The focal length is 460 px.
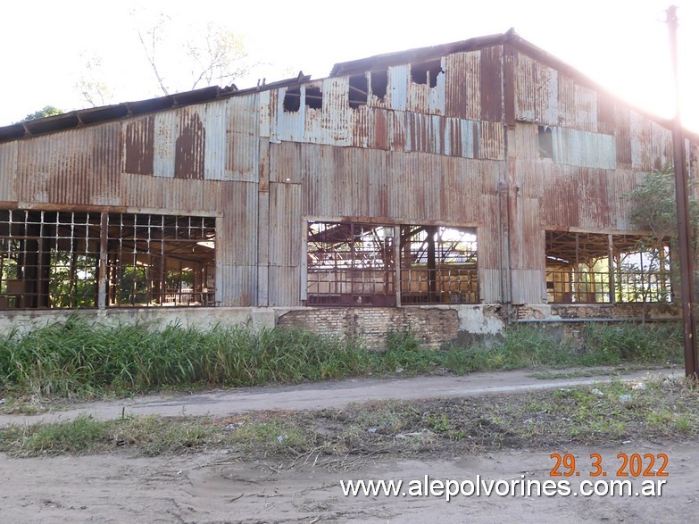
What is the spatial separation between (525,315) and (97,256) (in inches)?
463

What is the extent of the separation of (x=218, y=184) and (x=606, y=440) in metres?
9.28

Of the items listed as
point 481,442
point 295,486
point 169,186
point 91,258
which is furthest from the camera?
point 91,258

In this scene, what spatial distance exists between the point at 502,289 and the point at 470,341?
1716mm

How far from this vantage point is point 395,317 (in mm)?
11938

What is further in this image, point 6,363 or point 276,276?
point 276,276

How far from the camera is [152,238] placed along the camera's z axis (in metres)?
11.0

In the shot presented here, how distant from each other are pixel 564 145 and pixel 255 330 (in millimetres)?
10442

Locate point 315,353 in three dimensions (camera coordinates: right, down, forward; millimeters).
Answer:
(-738, 1980, 10102)

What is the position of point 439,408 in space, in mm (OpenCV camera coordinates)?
(1286, 2089, 6629)

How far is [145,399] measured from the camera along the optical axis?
7.80 m

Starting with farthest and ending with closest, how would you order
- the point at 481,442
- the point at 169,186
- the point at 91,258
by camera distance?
the point at 91,258
the point at 169,186
the point at 481,442

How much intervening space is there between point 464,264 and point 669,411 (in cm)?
729

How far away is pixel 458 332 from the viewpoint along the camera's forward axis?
12.3m

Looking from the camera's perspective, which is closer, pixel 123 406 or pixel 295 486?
pixel 295 486

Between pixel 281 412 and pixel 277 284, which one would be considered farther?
pixel 277 284

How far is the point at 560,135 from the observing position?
1386cm

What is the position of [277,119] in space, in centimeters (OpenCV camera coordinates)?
(-182, -360, 1170)

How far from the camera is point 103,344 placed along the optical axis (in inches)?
345

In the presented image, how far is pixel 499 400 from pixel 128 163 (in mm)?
9206

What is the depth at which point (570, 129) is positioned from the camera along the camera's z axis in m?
14.0

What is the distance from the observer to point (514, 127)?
13.4 m

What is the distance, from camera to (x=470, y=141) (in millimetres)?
13055
